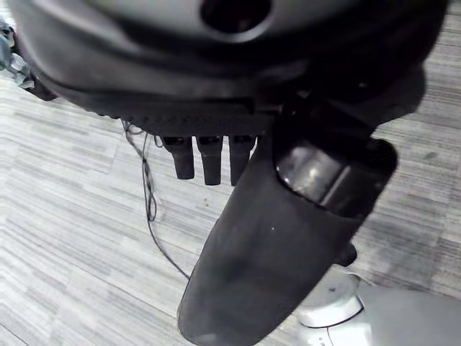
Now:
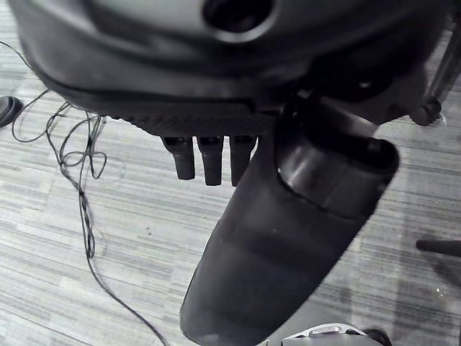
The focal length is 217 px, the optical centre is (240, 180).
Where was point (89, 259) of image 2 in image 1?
[149, 222]
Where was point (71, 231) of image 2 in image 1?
[133, 195]
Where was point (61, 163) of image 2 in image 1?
[126, 131]
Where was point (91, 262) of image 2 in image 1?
[151, 225]
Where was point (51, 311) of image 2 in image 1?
[111, 267]
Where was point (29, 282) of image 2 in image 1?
[92, 238]
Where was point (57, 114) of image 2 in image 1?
hidden
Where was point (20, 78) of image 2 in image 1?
hidden
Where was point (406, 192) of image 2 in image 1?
out of view
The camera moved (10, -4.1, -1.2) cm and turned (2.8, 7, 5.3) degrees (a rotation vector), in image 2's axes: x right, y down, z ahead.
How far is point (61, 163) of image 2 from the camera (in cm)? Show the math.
In image 1: (126, 131)
Lens distortion: small
With the camera's turn undone = (126, 131) rotated by (-2.8, -7, -5.3) degrees = (87, 151)
Shift in x = 87 − 61 = 26 px
Pixels from centre = 87 − 240 = -153 px
Depth = (focal length × move right − pixels from centre × move ahead) ÷ shift = (217 × 10 − (-153) × (-1.2)) ÷ 26 = (2170 − 183.6) ÷ 26 = 1986.4 ÷ 26 = 76.4 cm
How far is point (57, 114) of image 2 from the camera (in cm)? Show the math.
In image 1: hidden, so can't triangulate
Depth by eye ≈ 81.8 cm
